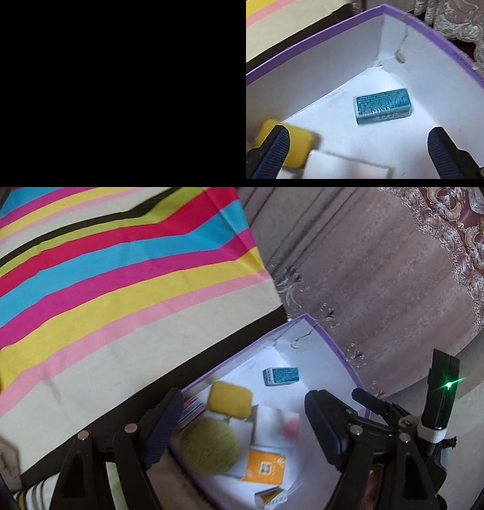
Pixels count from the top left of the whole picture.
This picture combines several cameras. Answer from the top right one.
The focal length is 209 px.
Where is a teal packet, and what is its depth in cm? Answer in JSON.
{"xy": [383, 107], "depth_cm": 25.5}
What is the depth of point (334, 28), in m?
0.22
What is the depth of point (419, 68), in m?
0.26
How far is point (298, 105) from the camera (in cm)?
27.4
